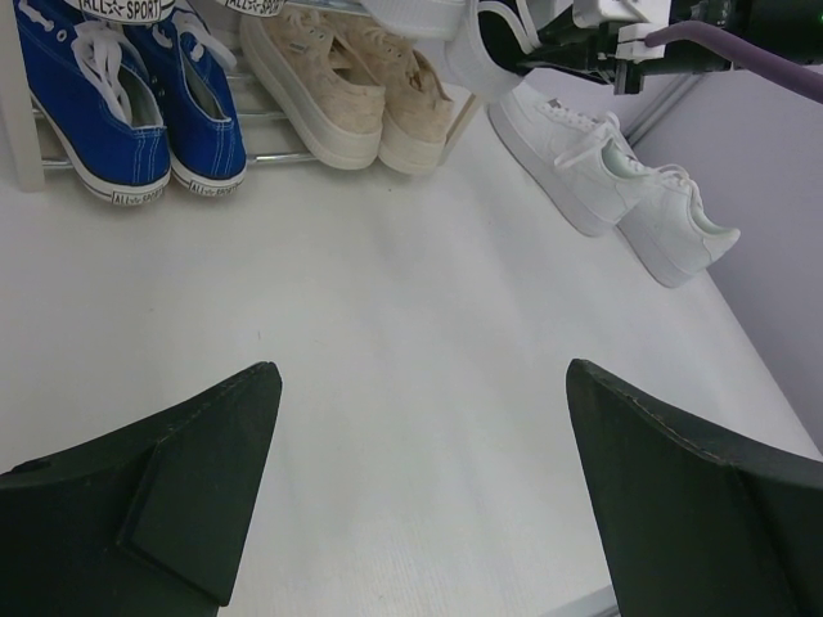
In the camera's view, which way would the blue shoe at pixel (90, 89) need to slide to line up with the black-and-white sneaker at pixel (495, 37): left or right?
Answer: right
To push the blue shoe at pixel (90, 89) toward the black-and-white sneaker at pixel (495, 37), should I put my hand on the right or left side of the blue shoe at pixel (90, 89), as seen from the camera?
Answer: left
